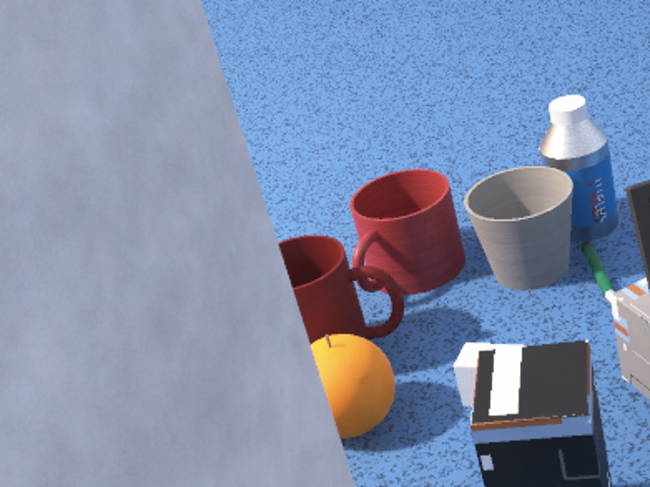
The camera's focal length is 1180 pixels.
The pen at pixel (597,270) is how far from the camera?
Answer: 96.2 centimetres
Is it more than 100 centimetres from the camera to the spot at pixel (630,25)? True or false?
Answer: True
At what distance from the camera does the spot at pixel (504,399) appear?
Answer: 66.9 centimetres
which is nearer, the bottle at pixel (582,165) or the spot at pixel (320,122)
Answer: The bottle at pixel (582,165)
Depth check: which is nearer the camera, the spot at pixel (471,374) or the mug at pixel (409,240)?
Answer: The spot at pixel (471,374)
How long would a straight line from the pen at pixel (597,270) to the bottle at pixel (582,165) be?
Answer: 9.0 centimetres
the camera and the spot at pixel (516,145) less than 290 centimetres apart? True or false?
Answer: True
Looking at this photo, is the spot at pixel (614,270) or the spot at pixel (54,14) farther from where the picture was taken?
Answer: The spot at pixel (614,270)
